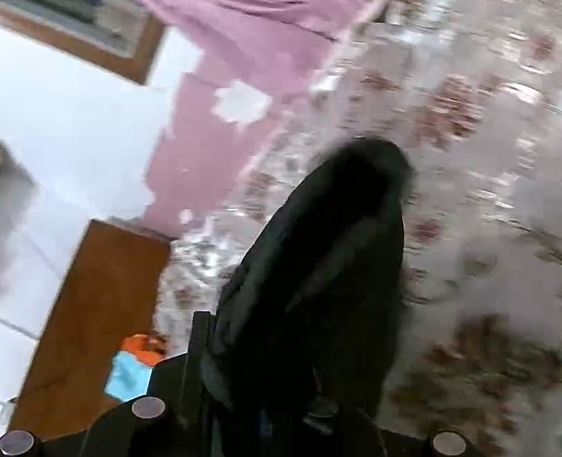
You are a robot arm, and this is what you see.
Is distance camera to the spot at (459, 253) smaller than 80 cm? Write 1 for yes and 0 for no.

1

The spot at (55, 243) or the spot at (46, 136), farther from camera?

spot at (55, 243)

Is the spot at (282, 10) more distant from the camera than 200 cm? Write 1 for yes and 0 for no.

0

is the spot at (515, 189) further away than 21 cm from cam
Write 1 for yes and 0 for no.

1

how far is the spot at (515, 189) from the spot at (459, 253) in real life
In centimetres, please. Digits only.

7.9

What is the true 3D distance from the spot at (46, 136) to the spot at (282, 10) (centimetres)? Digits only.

111.1

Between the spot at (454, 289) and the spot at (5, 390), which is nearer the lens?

spot at (454, 289)

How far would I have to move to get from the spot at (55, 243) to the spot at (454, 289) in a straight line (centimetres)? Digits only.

187.1

